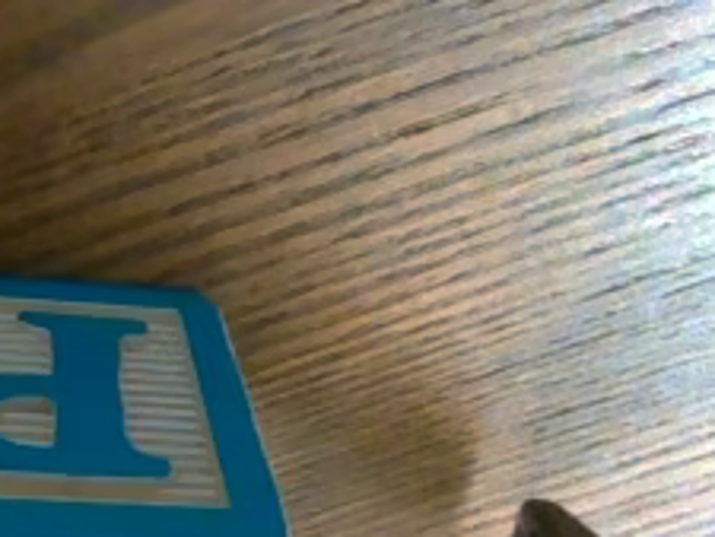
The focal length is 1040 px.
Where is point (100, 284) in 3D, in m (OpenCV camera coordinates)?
(-0.021, 0.001, 0.083)

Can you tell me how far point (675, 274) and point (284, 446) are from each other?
0.038 metres

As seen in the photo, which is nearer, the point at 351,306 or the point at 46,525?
the point at 46,525

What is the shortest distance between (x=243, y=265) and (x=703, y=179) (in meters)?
0.039

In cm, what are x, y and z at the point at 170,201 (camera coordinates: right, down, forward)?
(-1.5, -0.5, 8.1)

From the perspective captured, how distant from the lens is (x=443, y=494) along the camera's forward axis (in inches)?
4.13

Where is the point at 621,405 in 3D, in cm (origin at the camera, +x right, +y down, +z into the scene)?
(2.4, 1.3, 10.5)

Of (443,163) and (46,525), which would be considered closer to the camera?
(46,525)

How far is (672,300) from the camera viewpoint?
100mm

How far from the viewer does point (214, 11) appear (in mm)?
74

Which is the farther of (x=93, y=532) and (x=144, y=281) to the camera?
(x=144, y=281)

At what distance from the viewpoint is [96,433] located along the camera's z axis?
69 mm

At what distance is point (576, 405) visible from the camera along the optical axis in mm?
104

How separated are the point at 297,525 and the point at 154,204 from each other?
0.038m

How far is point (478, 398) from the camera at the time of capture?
10.0cm

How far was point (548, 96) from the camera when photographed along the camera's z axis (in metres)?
0.086

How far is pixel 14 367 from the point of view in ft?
0.235

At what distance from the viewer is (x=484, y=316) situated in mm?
95

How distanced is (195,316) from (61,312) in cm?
1.1

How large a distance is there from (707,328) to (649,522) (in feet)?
0.077
